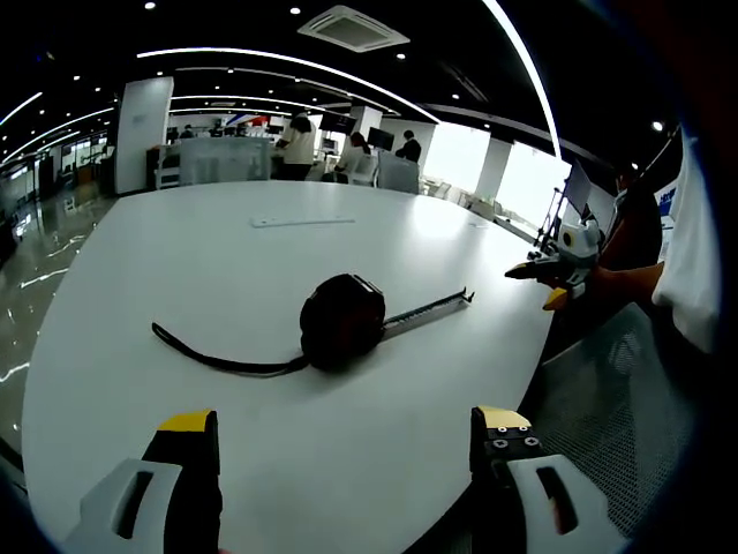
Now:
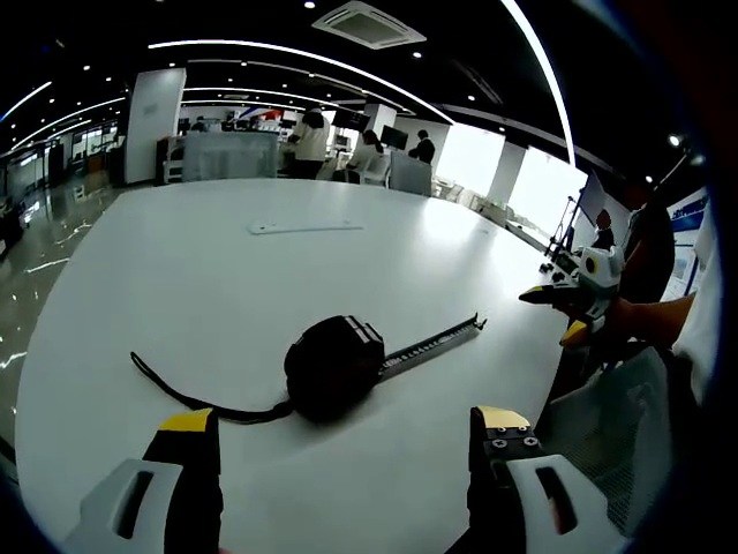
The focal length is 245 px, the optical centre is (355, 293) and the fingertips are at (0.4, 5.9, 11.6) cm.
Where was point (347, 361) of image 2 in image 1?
[355, 307]
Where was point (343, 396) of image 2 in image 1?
[351, 346]
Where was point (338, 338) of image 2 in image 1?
[346, 291]
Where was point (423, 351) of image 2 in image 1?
[418, 316]
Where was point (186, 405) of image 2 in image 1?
[207, 365]
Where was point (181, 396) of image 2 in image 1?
[203, 357]
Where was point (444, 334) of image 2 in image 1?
[436, 303]
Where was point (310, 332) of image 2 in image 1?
[322, 288]
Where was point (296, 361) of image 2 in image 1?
[310, 315]
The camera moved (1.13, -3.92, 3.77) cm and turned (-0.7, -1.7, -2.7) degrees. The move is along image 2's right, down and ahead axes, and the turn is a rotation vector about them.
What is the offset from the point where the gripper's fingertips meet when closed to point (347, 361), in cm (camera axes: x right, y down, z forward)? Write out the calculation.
Same point in image 1: (355, 307)
Lens distortion: small
Corrected for the turn = (355, 307) rotated by (0.7, 1.7, 2.7) degrees = (362, 304)
Disparity in y = 304 − 361 = -57 px
Pixels from centre = 304 − 293 = 11 px
Depth = (focal length × move down − pixels from centre × move ahead) / disparity = (245 × (-3.92) − 11 × 3.77) / (-57) = (-960.4 − 41.47) / (-57) = -1001.87 / (-57) = 17.6 cm
Right of the camera = (x − centre x) × depth / focal length = (347 − 355) × 17.6 / 245 = -0.6 cm
Down from the camera = (y − centre y) × depth / focal length = (361 − 293) × 17.6 / 245 = 4.9 cm
From the fingertips = (right, down, depth) − fingertips = (-0.6, 4.9, 17.6) − (0.4, 5.9, 11.6) = (-1.0, -1.0, 6.0) cm
Between the fingers? no
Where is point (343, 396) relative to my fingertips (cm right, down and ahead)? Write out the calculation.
Same point in image 1: (351, 346)
Lens distortion: too large to triangulate
Estimated depth ≈ 20.4 cm
Right of the camera ≈ -1.1 cm
Down from the camera ≈ 9.2 cm
From the fingertips = (right, down, depth) − fingertips = (-1.1, 9.2, 20.4) − (0.4, 5.9, 11.6) = (-1.5, 3.3, 8.8) cm
Between the fingers? no
